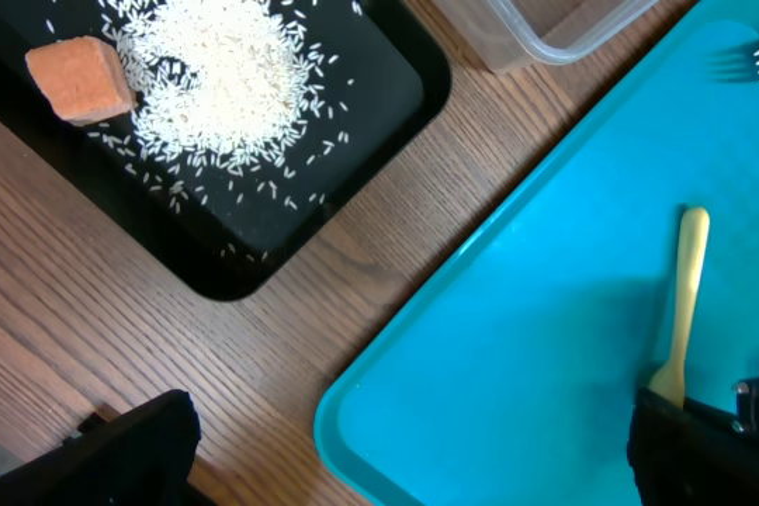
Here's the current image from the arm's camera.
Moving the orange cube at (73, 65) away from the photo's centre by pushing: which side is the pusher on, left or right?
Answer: right
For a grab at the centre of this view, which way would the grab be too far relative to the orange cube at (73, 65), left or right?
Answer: right
